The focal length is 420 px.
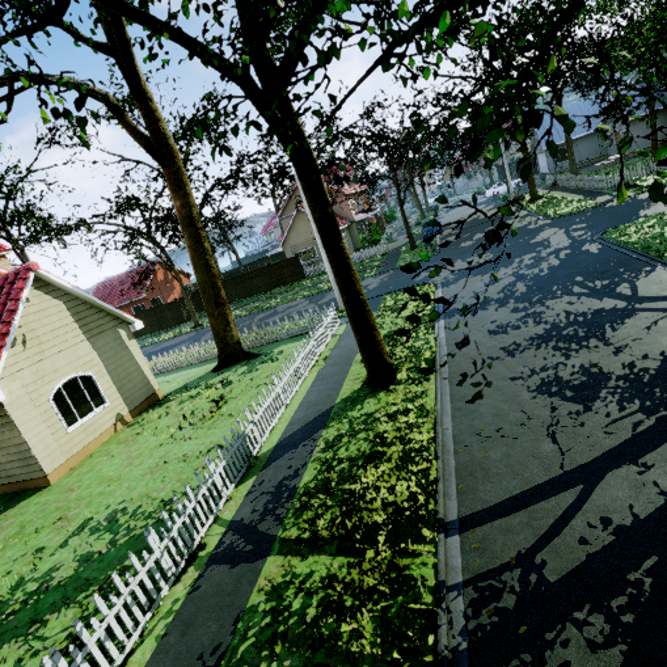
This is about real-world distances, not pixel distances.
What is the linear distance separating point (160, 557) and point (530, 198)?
39.0 metres

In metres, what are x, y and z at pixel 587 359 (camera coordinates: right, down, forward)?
(5.69, 0.61, 9.71)

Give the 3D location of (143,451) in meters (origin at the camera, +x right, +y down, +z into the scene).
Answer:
(-5.94, 3.69, 12.70)

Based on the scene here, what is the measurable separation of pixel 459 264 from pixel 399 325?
908cm

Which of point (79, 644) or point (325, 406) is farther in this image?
point (325, 406)

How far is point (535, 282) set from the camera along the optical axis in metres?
16.2

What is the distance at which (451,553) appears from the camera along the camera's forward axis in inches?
236

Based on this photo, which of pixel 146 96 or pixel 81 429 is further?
pixel 146 96

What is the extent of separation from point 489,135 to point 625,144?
1.18 m

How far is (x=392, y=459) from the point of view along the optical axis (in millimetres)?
8386

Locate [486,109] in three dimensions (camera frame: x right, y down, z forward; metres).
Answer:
(1.48, -2.17, 4.20)

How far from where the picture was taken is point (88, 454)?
46.2ft

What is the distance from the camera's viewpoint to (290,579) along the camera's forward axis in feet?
20.7

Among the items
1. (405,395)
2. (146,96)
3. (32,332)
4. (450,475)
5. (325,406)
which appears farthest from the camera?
(146,96)

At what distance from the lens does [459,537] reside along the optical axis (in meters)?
6.21

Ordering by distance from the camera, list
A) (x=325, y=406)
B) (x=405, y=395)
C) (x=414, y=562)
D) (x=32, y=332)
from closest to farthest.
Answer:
(x=414, y=562) < (x=405, y=395) < (x=325, y=406) < (x=32, y=332)

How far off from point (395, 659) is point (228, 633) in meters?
2.41

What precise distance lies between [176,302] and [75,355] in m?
26.5

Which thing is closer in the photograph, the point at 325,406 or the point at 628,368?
the point at 628,368

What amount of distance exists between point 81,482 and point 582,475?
1272cm

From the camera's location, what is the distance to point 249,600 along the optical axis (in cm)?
614

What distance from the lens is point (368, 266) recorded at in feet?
112

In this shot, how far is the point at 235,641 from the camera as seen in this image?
557 centimetres
